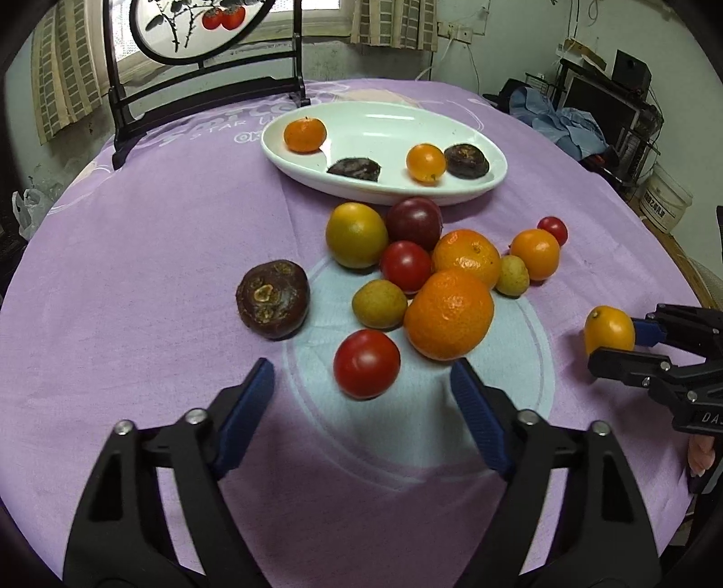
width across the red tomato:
0.031 m
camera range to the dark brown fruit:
0.134 m
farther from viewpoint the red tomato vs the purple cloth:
the purple cloth
